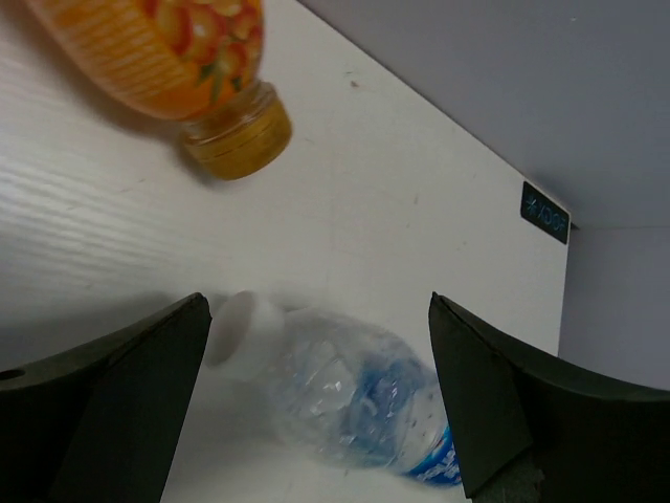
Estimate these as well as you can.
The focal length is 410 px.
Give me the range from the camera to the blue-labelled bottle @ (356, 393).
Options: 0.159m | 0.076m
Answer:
0.159m
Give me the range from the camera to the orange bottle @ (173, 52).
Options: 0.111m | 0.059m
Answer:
0.111m
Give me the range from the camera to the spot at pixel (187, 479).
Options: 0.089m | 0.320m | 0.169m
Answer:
0.169m
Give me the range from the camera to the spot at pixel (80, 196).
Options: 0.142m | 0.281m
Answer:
0.142m
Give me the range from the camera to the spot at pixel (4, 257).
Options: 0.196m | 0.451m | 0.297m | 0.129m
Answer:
0.129m
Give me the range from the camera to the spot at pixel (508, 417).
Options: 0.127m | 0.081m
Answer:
0.081m
